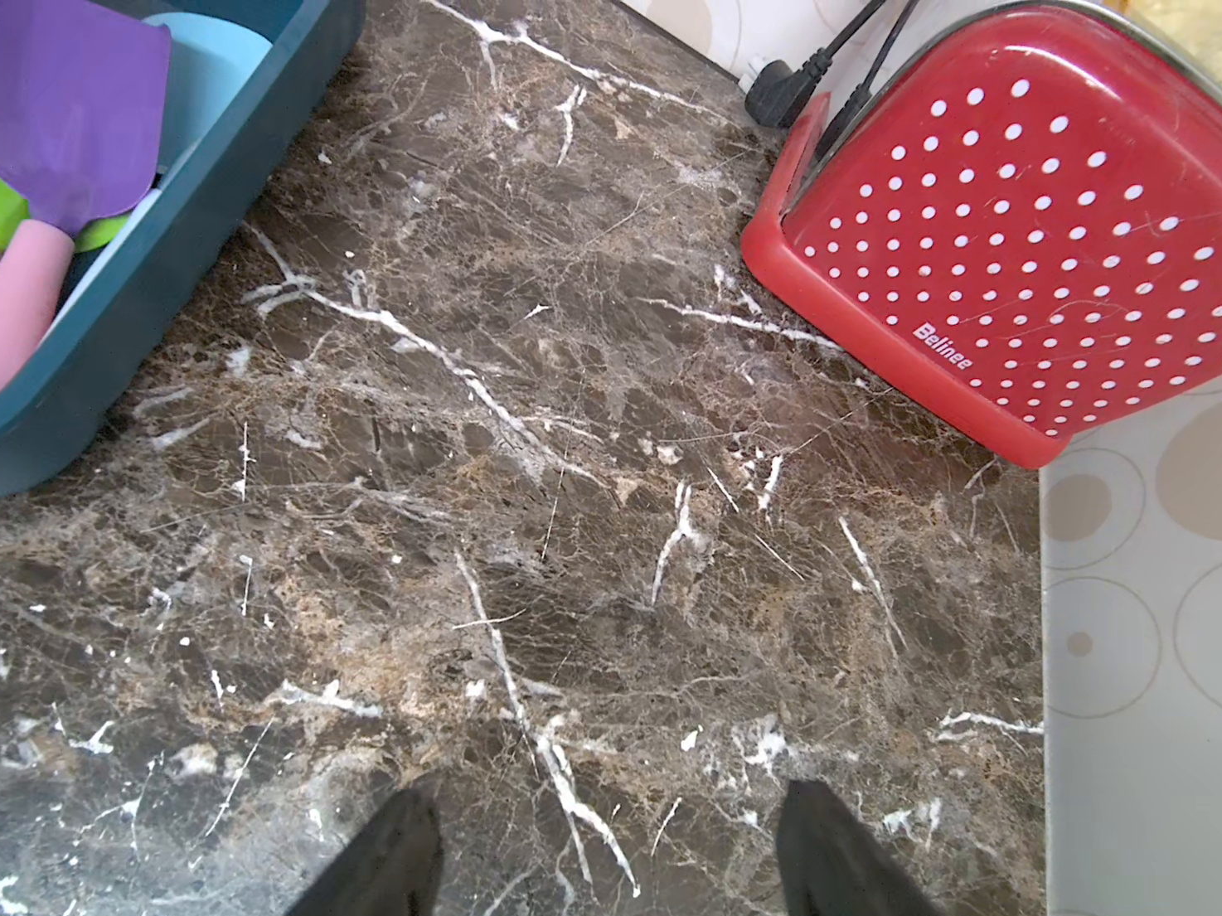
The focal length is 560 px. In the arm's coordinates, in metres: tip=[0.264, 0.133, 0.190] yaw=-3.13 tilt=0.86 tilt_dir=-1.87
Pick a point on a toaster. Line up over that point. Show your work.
Toaster: pixel (1067, 240)
Where the gripper would land: (482, 744)
Gap right in the image ≈ 0.257 m
Gap up in the image ≈ 0.228 m
Image right, in the arm's axes = (cos(yaw), sin(yaw)) = (cos(-3.13), sin(-3.13)) = (-1.000, -0.012)
Image up, in the arm's axes = (-sin(yaw), cos(yaw)) = (0.012, -1.000)
Move = gap right * image right + gap up * image up = 0.257 * (-1.000, -0.012) + 0.228 * (0.012, -1.000) = (-0.254, -0.231) m
Goal = tip + move = (0.264, 0.133) + (-0.254, -0.231) = (0.010, -0.098) m
Distance to move = sqrt((-0.254)^2 + (-0.231)^2) = 0.343 m
Lined up already (within 0.02 m)? 0.343 >= 0.02, so no
